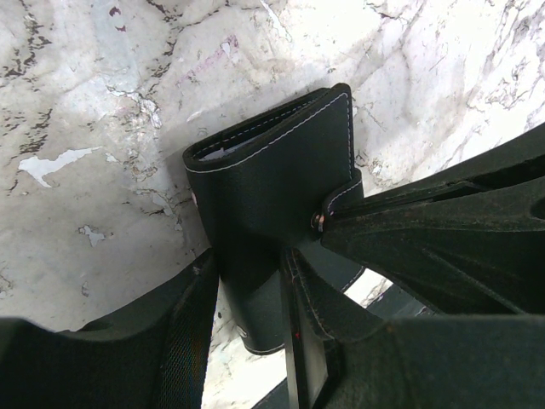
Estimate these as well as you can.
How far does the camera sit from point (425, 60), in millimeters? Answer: 203 millimeters.
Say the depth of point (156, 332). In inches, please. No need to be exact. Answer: 3 inches.
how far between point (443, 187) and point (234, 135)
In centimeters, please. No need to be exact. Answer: 7 centimeters.
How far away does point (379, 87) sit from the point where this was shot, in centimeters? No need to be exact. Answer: 18 centimeters.
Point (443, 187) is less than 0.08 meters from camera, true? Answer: Nope.
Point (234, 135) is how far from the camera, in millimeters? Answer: 129 millimeters.
